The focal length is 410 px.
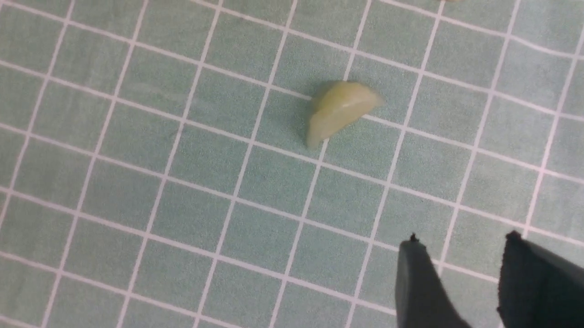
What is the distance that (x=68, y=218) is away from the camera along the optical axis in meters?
0.275

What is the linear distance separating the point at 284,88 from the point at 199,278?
5.44 inches

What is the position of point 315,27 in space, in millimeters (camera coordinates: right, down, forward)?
(10, -98, 281)

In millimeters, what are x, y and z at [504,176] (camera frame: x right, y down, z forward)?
(135, 3, 275)

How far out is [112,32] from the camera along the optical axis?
28.1cm

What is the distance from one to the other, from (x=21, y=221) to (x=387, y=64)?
265 millimetres

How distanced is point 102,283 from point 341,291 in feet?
0.514

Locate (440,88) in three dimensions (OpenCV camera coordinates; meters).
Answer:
(0.094, -0.056, 0.279)

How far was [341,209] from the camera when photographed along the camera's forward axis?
0.902ft

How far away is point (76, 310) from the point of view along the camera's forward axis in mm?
272

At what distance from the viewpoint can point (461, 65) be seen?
0.280 meters

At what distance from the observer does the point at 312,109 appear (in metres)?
0.265

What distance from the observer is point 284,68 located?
28.0 centimetres

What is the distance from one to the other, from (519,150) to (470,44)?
7.8 centimetres

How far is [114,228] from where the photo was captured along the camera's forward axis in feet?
0.900

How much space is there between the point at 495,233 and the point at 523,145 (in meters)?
0.062

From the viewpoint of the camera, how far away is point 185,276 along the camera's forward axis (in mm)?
273

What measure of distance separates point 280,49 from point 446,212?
0.156 m
